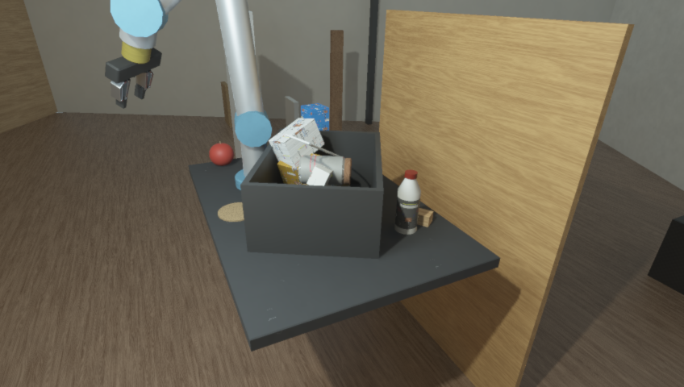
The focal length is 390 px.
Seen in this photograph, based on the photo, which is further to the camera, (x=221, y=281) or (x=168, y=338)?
(x=221, y=281)

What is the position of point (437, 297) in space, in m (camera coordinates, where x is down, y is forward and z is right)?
(0.392, 1.493, 0.362)

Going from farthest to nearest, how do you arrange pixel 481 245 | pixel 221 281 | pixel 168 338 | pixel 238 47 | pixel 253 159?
pixel 221 281 → pixel 168 338 → pixel 253 159 → pixel 238 47 → pixel 481 245

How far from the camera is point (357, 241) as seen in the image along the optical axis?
872 millimetres

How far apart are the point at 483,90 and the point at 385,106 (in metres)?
0.53

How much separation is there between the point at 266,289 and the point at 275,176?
390 mm

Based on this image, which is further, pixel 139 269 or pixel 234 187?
pixel 139 269

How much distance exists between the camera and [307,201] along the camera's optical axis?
0.84 metres

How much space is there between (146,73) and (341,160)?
549 millimetres

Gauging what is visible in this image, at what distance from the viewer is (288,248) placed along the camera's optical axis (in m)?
0.89

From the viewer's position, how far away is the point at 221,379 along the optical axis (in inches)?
54.77

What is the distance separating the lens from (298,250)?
89.3 centimetres

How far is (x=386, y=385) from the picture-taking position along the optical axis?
4.524ft

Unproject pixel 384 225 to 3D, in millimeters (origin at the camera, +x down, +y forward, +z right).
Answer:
(82, 1021, 110)

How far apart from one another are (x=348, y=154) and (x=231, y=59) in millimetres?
420

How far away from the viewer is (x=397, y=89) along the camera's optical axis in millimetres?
1486

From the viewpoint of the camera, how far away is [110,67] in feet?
2.94
